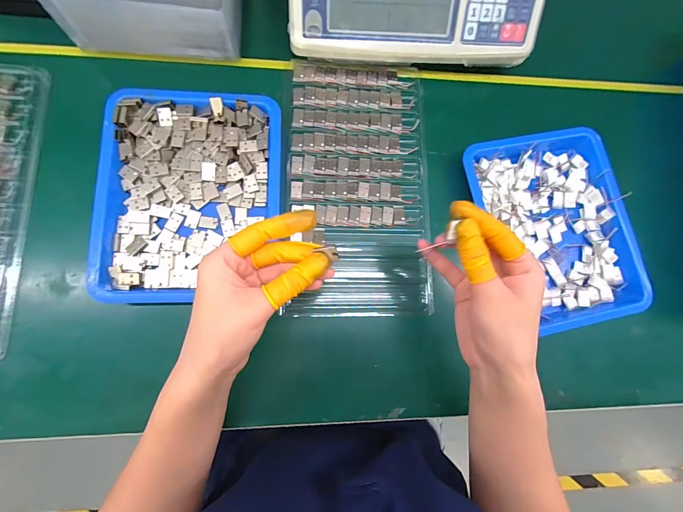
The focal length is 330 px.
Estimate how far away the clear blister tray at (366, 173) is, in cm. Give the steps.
Endpoints: (369, 67), (357, 317)
Real size ~ 28.6 cm
Size in the image = sqrt((369 - 357)**2 + (317 - 67)**2) = 250 px
Depth = focal length * real size / size in the image = 330 * 28.6 / 250 = 37.8 cm
